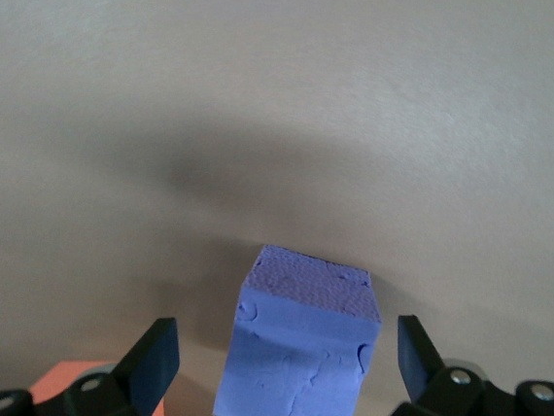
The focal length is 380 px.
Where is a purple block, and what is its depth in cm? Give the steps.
Location: (307, 318)
Opposite edges: (234, 328), (370, 359)
Size in pixels = √((370 - 234)² + (359 - 328)²) = 139 px
Actual size ≈ 5.6 cm
Distance = focal length · actual size / size in pixels = 380 · 5.6 / 139 = 15.3 cm
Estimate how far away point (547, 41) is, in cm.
18.8
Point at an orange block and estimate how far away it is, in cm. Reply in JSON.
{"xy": [59, 377], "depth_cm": 20.7}
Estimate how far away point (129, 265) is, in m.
0.214
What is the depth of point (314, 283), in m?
0.173
